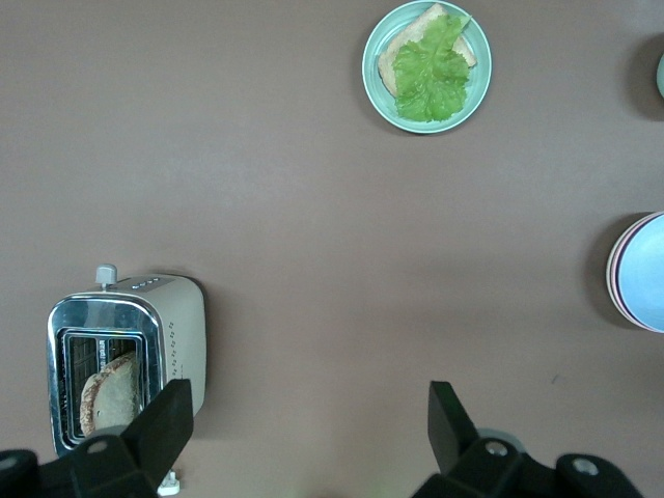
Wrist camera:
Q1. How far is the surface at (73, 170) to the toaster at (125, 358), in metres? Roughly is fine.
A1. 0.34

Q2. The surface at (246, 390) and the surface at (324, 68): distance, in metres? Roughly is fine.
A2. 0.55

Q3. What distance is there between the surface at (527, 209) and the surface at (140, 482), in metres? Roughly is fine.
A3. 0.68

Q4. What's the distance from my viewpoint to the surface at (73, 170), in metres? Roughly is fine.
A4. 0.66

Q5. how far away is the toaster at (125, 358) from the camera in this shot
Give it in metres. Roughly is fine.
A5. 0.53

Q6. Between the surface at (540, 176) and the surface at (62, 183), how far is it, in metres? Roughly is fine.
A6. 0.79

